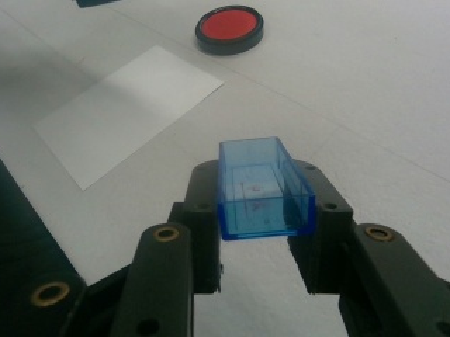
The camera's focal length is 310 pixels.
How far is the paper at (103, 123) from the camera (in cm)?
28.3
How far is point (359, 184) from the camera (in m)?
0.20
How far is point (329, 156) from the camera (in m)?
0.21
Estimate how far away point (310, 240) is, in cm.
7.9
